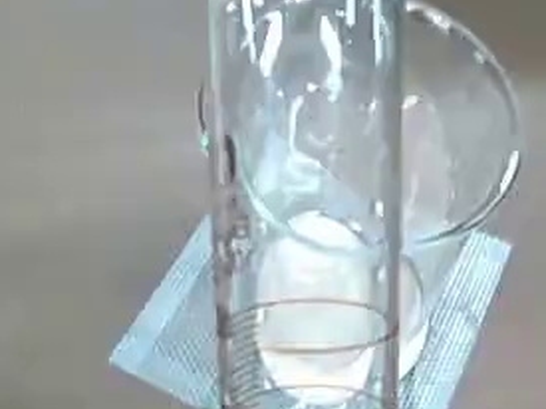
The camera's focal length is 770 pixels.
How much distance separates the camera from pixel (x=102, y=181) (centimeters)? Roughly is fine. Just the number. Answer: 50
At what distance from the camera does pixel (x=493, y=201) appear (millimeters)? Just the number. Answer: 495
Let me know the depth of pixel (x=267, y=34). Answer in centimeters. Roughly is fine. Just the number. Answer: 11
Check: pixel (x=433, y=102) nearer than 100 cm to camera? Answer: yes
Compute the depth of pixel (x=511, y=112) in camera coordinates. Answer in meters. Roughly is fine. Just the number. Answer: 0.53
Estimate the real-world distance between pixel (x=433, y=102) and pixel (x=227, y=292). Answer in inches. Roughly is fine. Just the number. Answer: 17
